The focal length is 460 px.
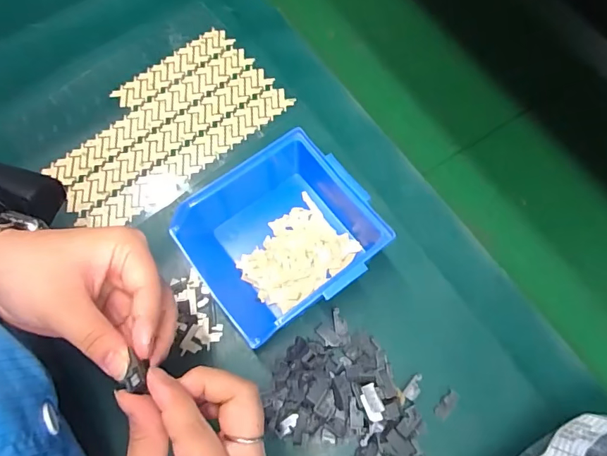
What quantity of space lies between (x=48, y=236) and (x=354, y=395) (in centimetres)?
24.0

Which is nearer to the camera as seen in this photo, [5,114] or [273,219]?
[273,219]

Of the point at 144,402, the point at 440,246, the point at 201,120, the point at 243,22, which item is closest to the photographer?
the point at 144,402

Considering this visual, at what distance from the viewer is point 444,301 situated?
39.0cm

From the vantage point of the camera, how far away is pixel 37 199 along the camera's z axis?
29.2 cm

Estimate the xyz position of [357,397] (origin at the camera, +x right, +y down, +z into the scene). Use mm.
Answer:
(40, 129, 348)

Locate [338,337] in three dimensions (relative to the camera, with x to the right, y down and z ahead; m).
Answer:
(0.029, 0.089, 0.375)

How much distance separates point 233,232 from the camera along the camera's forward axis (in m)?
0.41

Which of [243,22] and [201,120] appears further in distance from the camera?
[243,22]

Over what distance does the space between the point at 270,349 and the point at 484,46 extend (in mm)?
460

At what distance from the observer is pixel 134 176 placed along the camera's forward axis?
0.43 metres

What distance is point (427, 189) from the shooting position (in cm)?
42.6

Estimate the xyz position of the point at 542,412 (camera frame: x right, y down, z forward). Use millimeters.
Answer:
(185, 143, 362)

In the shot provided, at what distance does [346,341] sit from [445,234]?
12.8cm

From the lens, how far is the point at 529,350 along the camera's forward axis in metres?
0.38

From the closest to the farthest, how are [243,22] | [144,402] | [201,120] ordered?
[144,402] → [201,120] → [243,22]

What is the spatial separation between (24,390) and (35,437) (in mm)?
26

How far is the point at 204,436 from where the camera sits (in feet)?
0.71

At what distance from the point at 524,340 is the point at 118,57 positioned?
0.47 meters

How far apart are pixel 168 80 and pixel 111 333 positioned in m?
0.31

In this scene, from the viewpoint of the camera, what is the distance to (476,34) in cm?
58.9

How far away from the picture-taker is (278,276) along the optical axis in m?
0.39

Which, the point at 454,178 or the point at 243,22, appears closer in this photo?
the point at 454,178
